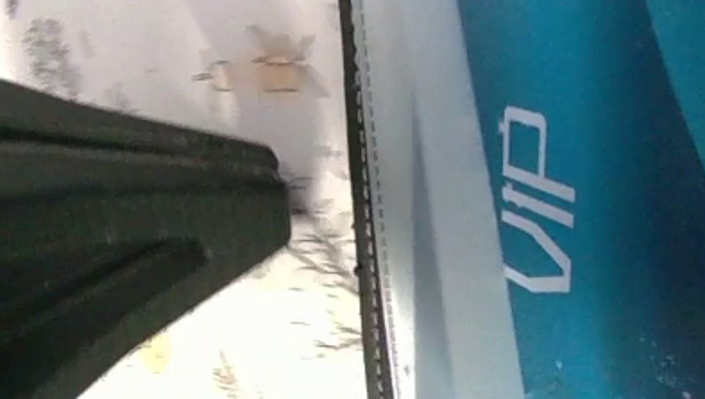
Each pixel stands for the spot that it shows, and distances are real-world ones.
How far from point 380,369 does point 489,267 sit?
0.127 feet

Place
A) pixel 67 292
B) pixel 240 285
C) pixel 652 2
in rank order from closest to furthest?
pixel 652 2, pixel 67 292, pixel 240 285

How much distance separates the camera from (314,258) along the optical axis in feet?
0.447

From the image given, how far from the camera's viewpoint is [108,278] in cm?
12.8

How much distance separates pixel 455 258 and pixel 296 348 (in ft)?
0.173

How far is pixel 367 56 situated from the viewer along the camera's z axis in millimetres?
108

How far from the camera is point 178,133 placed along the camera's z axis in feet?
0.393

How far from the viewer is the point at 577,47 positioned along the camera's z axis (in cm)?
8.3

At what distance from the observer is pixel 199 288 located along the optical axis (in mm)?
124

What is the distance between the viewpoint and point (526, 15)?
0.284 feet

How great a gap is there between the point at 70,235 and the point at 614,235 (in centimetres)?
6.8

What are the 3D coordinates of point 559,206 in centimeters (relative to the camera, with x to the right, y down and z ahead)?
(2.4, 0.1, 8.9)

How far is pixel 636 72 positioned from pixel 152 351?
0.427 ft

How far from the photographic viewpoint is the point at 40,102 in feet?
0.364

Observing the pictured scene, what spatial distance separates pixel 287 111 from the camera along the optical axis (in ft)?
0.436

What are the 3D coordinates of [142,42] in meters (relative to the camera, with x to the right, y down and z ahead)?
(-0.042, -0.032, 0.154)

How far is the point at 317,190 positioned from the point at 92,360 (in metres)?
0.045

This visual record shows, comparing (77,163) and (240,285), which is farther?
(240,285)

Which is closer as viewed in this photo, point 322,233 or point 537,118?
point 537,118

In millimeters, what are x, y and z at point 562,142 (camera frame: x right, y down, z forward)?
(24, -7, 87)

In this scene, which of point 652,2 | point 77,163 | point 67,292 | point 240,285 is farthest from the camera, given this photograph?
point 240,285

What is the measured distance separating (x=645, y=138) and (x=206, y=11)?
0.289 feet

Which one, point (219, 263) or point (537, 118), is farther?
point (219, 263)
